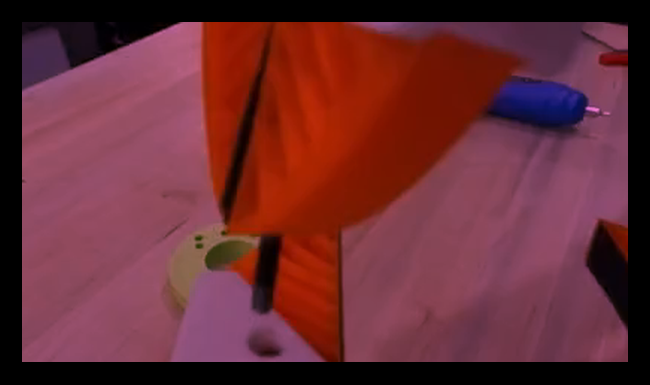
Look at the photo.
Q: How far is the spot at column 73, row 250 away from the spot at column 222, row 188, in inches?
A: They're about 13.1 in apart.
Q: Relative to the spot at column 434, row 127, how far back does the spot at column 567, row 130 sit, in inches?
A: by 19.2 in
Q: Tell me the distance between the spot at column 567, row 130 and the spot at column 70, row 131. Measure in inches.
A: 20.5 in
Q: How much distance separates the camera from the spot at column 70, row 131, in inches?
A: It's about 22.2 in away.
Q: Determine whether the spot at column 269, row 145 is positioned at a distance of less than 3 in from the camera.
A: nope
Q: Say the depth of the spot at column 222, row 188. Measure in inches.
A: Approximately 5.3 in.
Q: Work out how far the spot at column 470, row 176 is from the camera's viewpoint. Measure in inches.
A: 20.0 in from the camera.
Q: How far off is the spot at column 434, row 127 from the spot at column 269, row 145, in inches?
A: Best guess: 1.4 in.
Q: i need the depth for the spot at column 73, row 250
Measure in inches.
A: Its depth is about 16.5 in.
